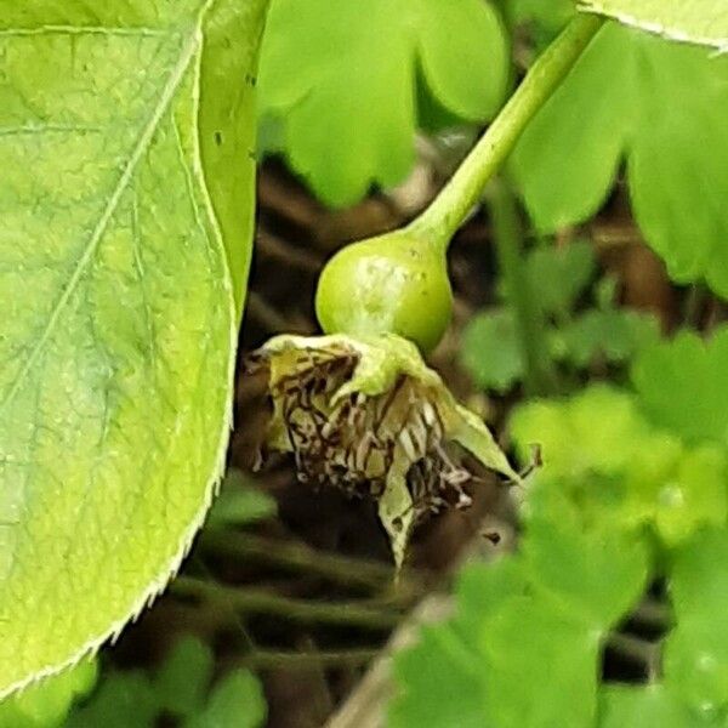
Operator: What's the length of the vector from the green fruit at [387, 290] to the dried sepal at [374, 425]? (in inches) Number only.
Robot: 0.5
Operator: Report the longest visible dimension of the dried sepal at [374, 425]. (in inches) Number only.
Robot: 0.8
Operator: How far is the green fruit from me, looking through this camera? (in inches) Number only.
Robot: 6.8
